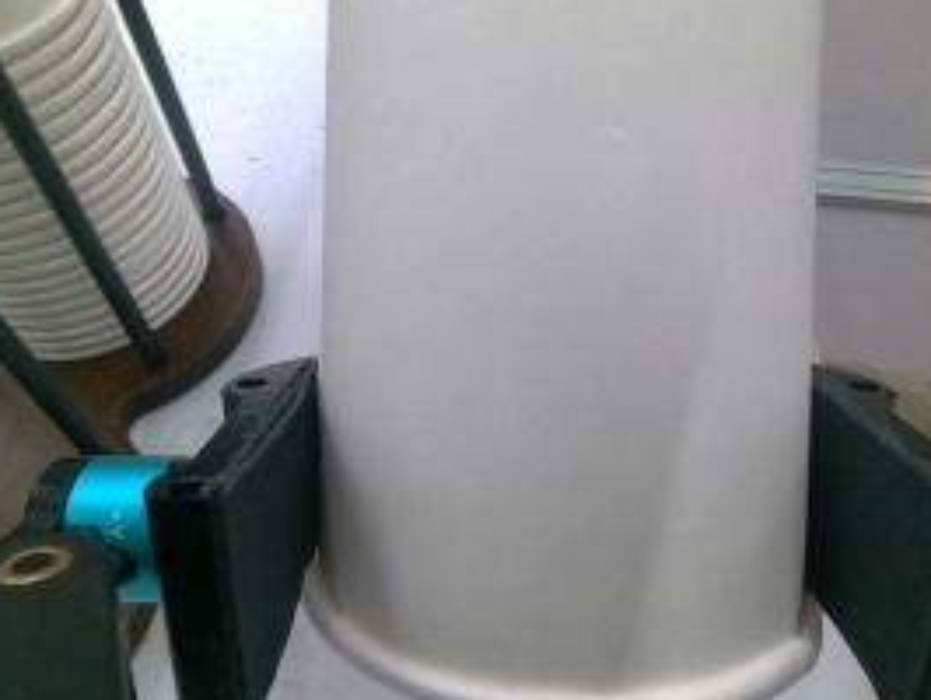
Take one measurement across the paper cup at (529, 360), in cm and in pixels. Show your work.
True span: about 5.6 cm
Endpoints: (323, 360), (810, 360)
Apparent span = 810 - 323 = 487 px
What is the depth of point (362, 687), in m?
0.185
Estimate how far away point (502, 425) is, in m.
0.078
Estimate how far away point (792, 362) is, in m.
0.083
